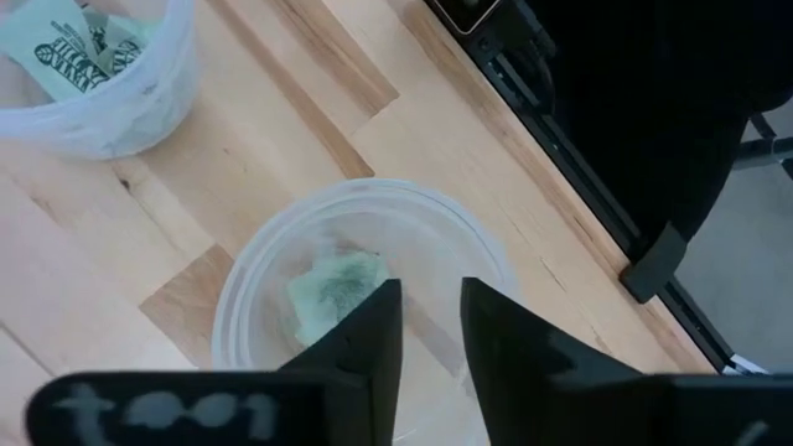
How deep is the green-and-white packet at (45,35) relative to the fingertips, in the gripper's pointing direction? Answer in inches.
3.4 in from the fingertips.
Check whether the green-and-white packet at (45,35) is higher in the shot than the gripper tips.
Yes.
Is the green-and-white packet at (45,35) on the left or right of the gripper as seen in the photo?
From what I can see, left.
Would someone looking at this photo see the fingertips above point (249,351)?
Yes.
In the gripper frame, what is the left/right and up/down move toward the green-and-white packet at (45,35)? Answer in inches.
You'd move 6.3 in to the left and 2.9 in up.
